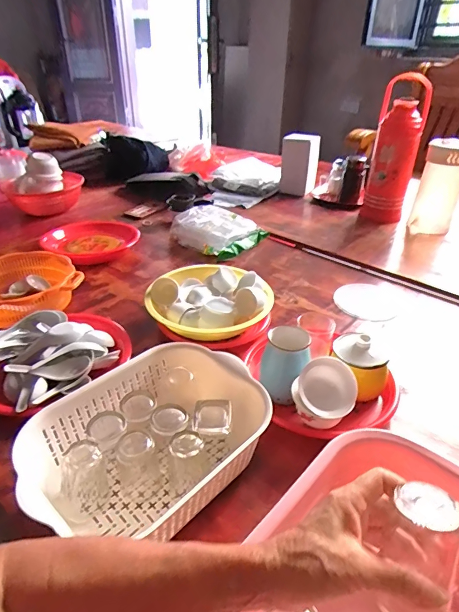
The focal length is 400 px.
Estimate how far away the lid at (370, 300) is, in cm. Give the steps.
Endpoints: (332, 297), (399, 307)
Real size ≈ 15.7 cm
Size in pixels = √((399 − 332)² + (307 − 297)²) = 68 px
Depth = focal length × real size ÷ size in pixels = 400 × 15.7 ÷ 68 = 92.4 cm
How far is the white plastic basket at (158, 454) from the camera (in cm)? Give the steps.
Endpoints: (27, 516), (263, 385)
Real size ≈ 35.4 cm
Size in pixels = √((263 − 27)² + (516 − 385)²) = 270 px
Depth = focal length × real size ÷ size in pixels = 400 × 35.4 ÷ 270 = 52.4 cm
